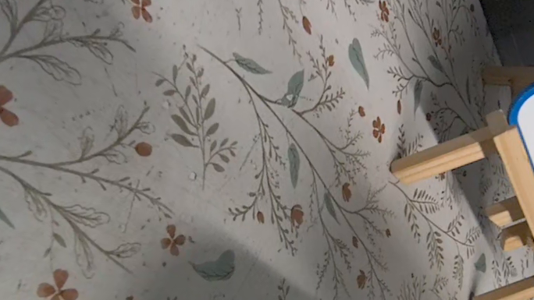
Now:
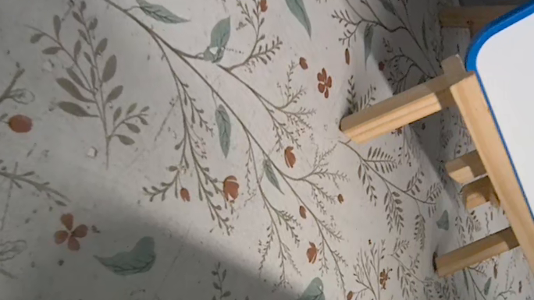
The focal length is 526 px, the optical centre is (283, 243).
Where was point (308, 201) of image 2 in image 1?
[360, 232]
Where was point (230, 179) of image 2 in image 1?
[297, 207]
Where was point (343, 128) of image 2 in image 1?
[393, 170]
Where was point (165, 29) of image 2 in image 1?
[253, 78]
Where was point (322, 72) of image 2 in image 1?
[376, 119]
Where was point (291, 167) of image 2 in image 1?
[347, 201]
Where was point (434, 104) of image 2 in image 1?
[477, 153]
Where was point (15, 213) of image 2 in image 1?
[134, 220]
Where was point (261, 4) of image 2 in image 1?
[329, 59]
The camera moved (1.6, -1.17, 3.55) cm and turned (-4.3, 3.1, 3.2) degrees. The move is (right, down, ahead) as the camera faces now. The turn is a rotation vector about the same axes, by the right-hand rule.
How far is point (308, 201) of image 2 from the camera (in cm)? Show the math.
Match in image 1: (360, 232)
Lens distortion: small
Corrected for the turn = (360, 232) rotated by (4.3, -3.1, -3.2) degrees = (330, 189)
Disparity in x = 330 - 308 = 22 px
Pixels from centre = 330 - 283 = 47 px
Depth = (focal length * move right - pixels from centre * move ahead) / disparity = (526 * 1.6 - 47 * 3.55) / 22 = (841.6 - 166.85) / 22 = 674.75 / 22 = 30.7 cm
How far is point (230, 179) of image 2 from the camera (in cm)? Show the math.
Match in image 1: (297, 207)
Lens distortion: small
Corrected for the turn = (297, 207) rotated by (4.3, -3.1, -3.2) degrees = (265, 167)
Disparity in x = 265 - 230 = 35 px
Pixels from centre = 265 - 283 = -18 px
Depth = (focal length * move right - pixels from centre * move ahead) / disparity = (526 * 1.6 - (-18) * 3.55) / 35 = (841.6 - (-63.9)) / 35 = 905.5 / 35 = 25.9 cm
